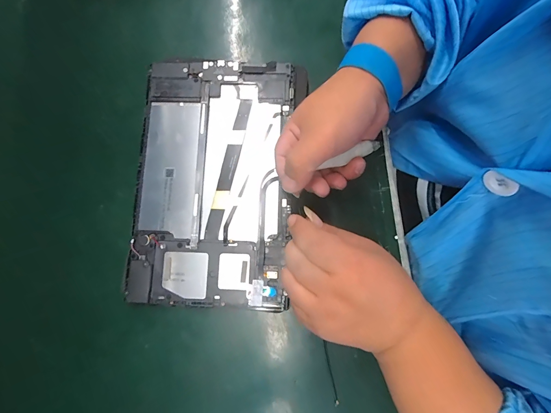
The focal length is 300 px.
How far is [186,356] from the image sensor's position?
0.925 ft

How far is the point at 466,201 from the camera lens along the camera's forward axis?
0.22m

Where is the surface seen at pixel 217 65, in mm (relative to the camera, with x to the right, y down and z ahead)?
(-60, -144, 306)

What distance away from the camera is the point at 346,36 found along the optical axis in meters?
0.26

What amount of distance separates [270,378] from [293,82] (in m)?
0.29

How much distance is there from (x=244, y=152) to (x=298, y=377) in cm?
21.6

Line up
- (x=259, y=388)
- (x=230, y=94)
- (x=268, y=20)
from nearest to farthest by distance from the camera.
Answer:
1. (x=259, y=388)
2. (x=230, y=94)
3. (x=268, y=20)

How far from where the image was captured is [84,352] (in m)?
0.28

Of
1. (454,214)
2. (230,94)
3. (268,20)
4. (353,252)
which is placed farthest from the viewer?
(268,20)

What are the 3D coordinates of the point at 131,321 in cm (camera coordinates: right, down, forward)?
(-13.6, 10.8, 28.3)

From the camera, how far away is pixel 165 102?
303mm

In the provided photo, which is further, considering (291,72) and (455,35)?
(291,72)

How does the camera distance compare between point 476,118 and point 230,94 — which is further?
point 230,94

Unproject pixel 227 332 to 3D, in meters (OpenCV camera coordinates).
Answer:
(-0.046, 0.121, 0.287)

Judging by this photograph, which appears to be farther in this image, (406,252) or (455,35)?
(406,252)

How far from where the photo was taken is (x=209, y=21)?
0.36m

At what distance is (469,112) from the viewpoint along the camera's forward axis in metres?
0.21

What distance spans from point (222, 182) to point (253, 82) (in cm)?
10.7

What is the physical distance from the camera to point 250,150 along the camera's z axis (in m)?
0.30

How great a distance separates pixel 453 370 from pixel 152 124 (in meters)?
0.32

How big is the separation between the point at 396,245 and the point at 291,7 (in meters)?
0.28

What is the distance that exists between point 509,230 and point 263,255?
18.2cm

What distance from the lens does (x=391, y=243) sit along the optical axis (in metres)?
0.29
